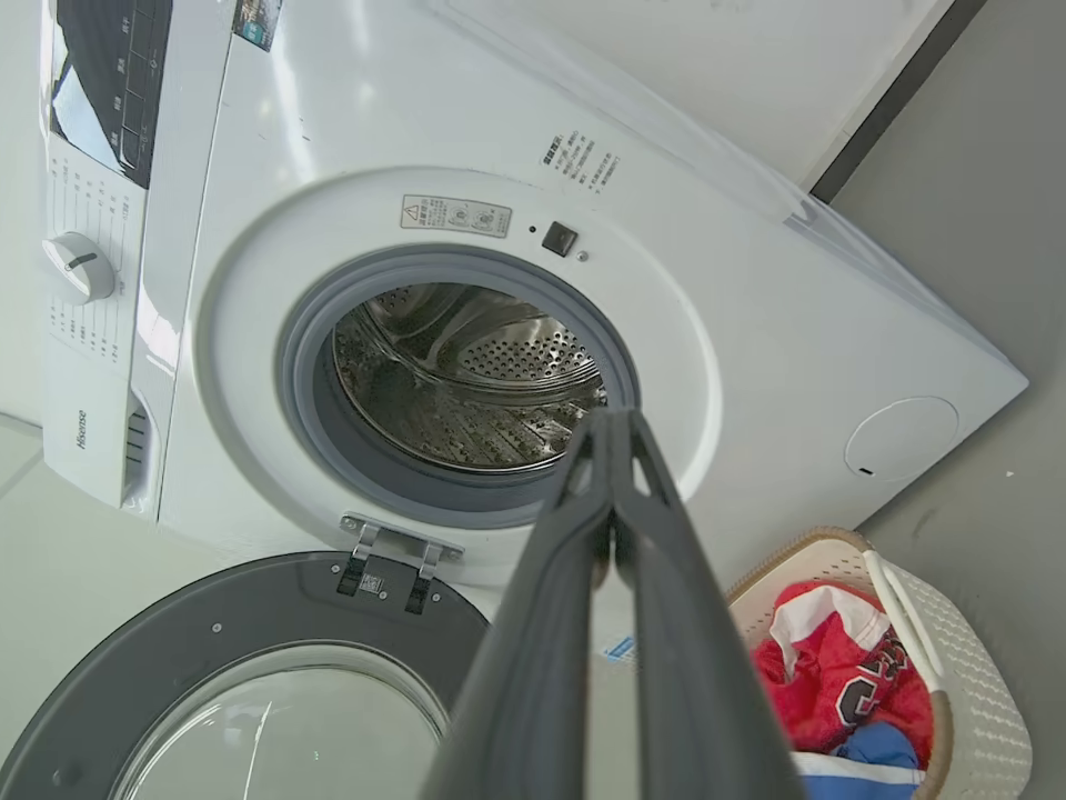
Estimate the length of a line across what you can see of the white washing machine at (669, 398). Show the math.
True size ≈ 93.2 cm
Opposite edges: (46, 398), (1011, 398)
Size in pixels = 1011 - 46 = 965 px
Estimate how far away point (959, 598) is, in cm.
52.5
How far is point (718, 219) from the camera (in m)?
0.406
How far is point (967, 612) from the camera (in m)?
0.512
